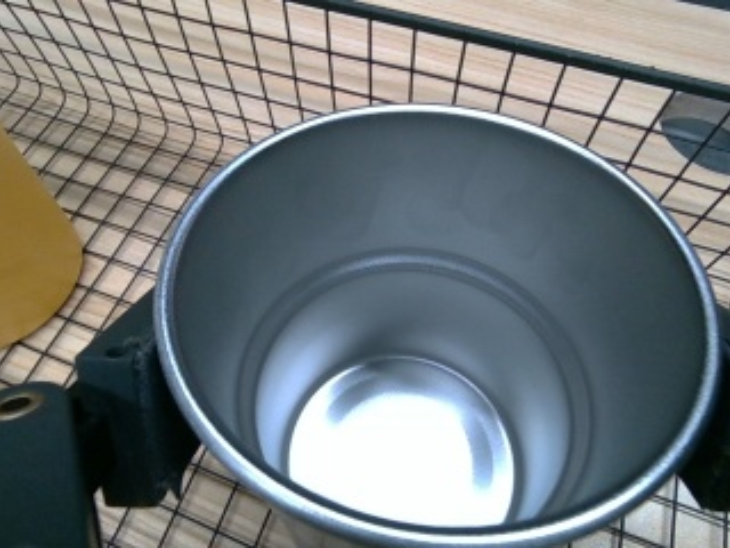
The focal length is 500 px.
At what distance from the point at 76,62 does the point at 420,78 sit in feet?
0.530

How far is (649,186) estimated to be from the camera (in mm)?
190

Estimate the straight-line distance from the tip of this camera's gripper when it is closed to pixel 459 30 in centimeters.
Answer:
7.0

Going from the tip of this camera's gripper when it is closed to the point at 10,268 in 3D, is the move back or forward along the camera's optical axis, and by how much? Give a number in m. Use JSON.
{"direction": "forward", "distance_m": 0.032}

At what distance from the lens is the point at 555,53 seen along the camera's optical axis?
0.395 feet

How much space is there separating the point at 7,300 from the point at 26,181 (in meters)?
0.036

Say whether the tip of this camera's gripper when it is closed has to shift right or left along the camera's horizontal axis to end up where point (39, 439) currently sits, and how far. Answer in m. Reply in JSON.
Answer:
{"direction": "left", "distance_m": 0.046}

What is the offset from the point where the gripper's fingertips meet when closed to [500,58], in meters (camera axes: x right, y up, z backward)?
(0.052, 0.106, -0.115)

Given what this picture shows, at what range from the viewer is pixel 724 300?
0.166 m

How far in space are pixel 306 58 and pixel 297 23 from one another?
0.026 meters

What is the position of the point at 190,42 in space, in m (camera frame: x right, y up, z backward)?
(-0.084, 0.112, -0.239)

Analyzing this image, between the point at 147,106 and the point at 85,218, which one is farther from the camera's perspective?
the point at 147,106

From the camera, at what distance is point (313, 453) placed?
106 millimetres

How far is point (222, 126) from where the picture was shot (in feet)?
0.697

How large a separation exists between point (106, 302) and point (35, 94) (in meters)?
0.120

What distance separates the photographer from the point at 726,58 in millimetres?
224

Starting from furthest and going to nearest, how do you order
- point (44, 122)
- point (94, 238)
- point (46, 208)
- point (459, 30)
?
point (44, 122)
point (94, 238)
point (46, 208)
point (459, 30)

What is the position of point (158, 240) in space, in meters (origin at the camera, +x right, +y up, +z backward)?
(-0.076, 0.012, -0.184)

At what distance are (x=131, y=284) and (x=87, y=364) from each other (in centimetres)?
12.2

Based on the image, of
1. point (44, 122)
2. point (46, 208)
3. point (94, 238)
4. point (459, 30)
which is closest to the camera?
point (459, 30)

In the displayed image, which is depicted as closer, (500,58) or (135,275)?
(135,275)

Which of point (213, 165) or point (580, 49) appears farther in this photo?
point (580, 49)

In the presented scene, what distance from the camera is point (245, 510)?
0.458 feet

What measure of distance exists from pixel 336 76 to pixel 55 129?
12.3 centimetres

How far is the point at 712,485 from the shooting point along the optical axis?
0.066 metres

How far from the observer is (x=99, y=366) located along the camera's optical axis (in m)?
0.063

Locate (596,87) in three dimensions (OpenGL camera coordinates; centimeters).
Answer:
(10.2, 8.2, -21.6)
